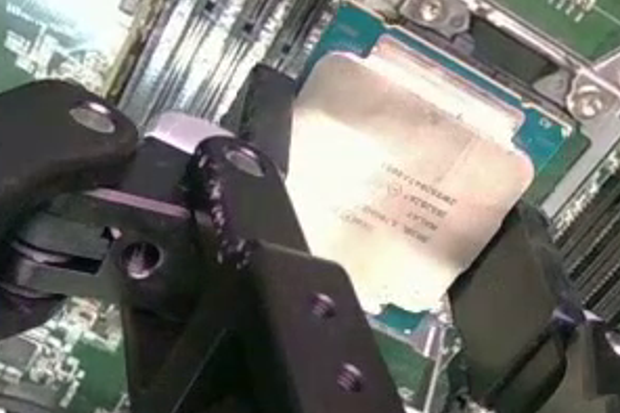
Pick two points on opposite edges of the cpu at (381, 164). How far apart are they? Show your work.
Actual size ≈ 4.1 cm
Opposite edges: (293, 113), (493, 231)
Apparent size = √((493 - 293)² + (231 - 113)²) = 232 px
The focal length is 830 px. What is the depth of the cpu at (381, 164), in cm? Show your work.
Depth = focal length × actual size / apparent size = 830 × 4.1 / 232 = 14.7 cm
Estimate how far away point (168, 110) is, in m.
0.21
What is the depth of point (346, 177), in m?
0.14
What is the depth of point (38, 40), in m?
0.21
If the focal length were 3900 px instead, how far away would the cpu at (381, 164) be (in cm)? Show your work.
Depth = focal length × actual size / apparent size = 3900 × 4.1 / 232 = 68.9 cm
